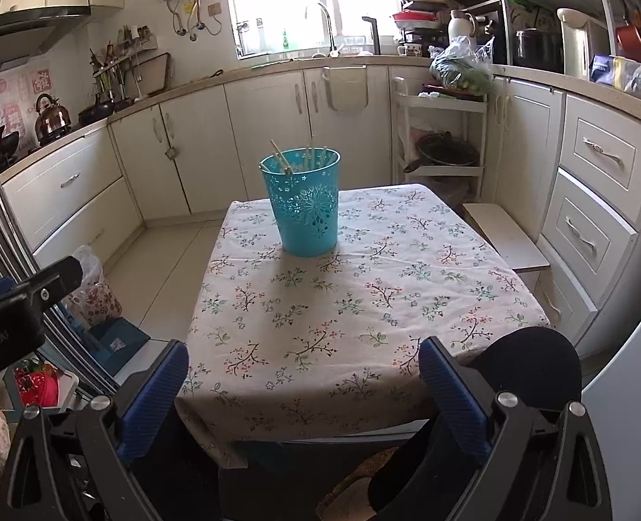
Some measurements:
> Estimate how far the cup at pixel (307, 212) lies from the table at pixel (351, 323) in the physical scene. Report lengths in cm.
18.0 cm
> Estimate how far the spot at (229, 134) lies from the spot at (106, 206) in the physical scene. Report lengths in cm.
78.7 cm
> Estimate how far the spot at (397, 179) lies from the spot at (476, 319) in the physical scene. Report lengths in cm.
106.2 cm
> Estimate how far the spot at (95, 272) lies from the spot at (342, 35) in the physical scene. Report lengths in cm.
181.9 cm
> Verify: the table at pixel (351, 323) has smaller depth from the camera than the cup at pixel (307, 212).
Yes
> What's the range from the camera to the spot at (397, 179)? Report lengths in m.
1.274 m
